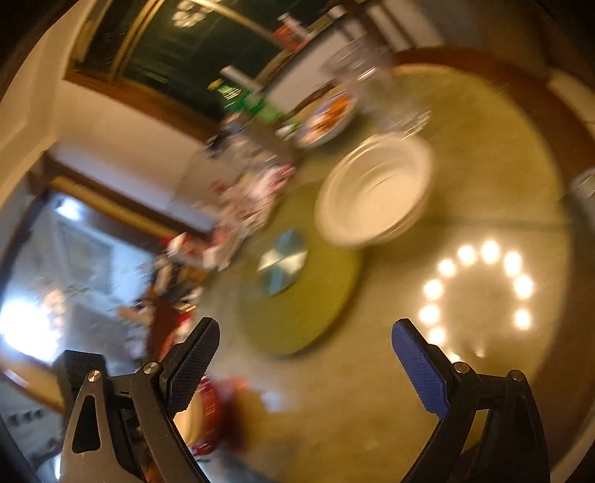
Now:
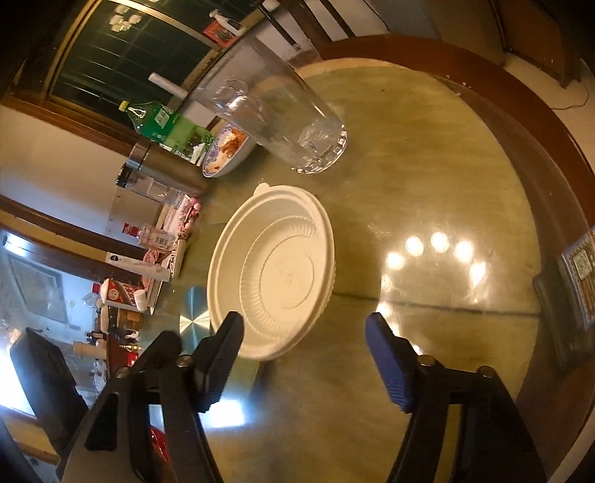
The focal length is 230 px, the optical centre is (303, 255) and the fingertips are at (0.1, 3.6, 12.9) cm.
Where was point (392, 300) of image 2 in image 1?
[461, 220]
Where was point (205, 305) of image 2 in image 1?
[298, 243]
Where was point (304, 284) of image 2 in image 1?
[399, 206]
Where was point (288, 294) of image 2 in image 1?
[385, 215]
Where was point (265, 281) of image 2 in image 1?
[365, 208]
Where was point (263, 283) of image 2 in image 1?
[362, 211]
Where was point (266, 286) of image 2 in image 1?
[365, 213]
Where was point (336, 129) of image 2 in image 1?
[417, 111]
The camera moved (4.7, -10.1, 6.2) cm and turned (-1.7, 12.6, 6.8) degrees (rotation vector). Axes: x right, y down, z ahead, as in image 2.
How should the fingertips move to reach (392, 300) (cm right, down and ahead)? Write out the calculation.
Same point in image 1: (461, 220)
Lens distortion: too large to triangulate
Depth by eye ≈ 17.9 cm
Right of the camera ≈ 7.4 cm
Down from the camera ≈ 3.7 cm
From the fingertips = (right, down, depth) − fingertips = (7.4, 3.7, 17.9) − (0.1, 3.6, 12.9) = (7.3, 0.1, 5.0) cm
Would the fingertips close on that exact spot? no
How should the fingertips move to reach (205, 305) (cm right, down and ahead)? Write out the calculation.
Same point in image 1: (298, 243)
Lens distortion: too large to triangulate
Depth by eye ≈ 31.6 cm
Right of the camera ≈ -14.7 cm
Down from the camera ≈ 7.5 cm
From the fingertips = (right, down, depth) − fingertips = (-14.7, 7.5, 31.6) − (0.1, 3.6, 12.9) = (-14.8, 3.9, 18.7) cm
Would the fingertips close on that exact spot? no
